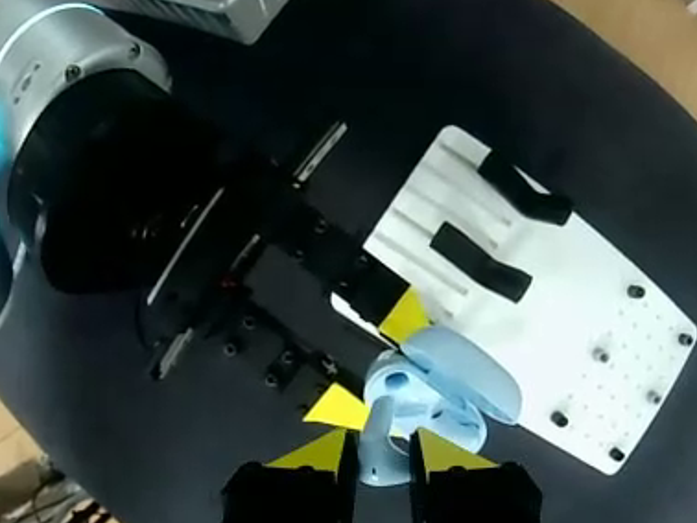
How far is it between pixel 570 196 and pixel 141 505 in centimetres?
48.3

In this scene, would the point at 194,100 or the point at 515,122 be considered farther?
the point at 194,100

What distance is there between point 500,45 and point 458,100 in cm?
7.0

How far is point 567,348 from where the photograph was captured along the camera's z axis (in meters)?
0.258

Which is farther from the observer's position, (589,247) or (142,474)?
(142,474)

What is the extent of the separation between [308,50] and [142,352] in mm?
280

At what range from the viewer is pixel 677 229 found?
25.4 centimetres

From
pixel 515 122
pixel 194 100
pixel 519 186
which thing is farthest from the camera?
pixel 194 100

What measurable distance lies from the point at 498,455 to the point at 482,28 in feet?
1.161

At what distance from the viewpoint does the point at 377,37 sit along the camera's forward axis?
27.9cm

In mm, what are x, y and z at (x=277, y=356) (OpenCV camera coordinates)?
(-28, 36, 148)

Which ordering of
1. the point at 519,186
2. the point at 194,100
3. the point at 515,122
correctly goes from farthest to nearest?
the point at 194,100 → the point at 515,122 → the point at 519,186

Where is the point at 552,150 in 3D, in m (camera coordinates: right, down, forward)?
(0.155, -0.091, 0.266)

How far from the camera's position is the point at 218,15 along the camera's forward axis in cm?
22.9

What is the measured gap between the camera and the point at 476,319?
0.264 m

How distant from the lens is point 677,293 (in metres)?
0.253

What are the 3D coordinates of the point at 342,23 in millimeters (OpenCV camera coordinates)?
(-11, -198, 281)

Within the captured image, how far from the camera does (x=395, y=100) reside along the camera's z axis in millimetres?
277

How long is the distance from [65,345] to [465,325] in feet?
1.186

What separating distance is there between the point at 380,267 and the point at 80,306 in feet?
0.996

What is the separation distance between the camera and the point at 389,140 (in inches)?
10.88

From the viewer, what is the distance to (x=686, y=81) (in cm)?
91.4
